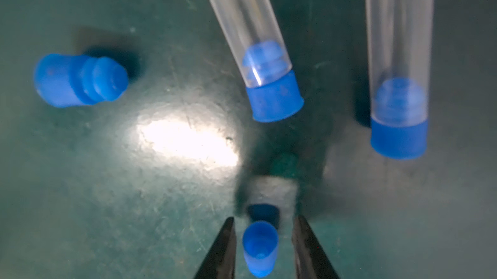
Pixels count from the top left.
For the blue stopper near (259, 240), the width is 0.014 meters.
